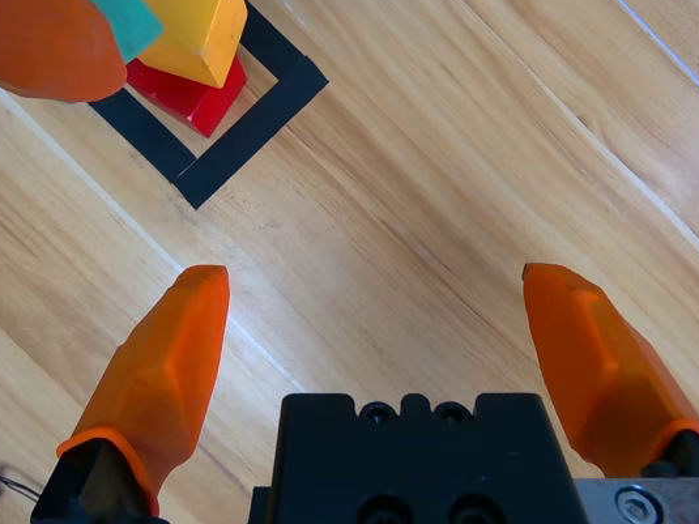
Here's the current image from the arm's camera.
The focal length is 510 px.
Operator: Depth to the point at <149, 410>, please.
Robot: 9.8 cm
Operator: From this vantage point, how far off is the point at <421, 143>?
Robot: 28.6 cm
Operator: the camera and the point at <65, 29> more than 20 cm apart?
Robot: no
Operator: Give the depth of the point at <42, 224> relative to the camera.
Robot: 27.8 cm
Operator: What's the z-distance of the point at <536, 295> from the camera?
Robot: 13.9 cm
